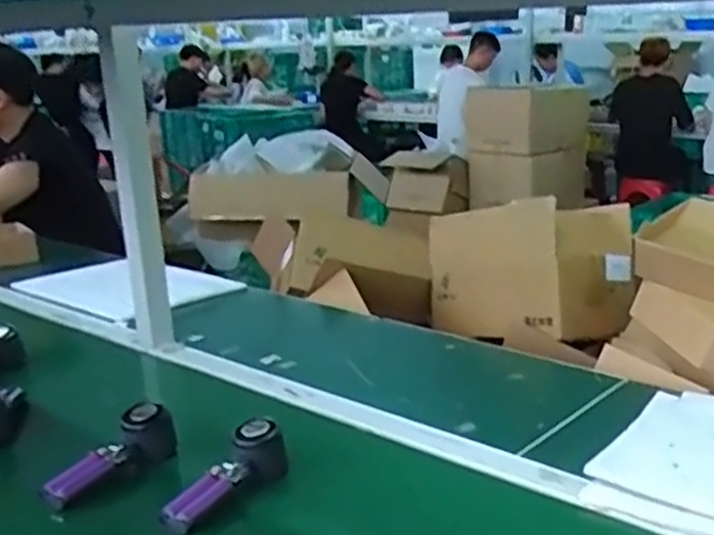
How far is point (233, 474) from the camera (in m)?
0.854
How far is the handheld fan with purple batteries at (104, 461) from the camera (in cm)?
93.1
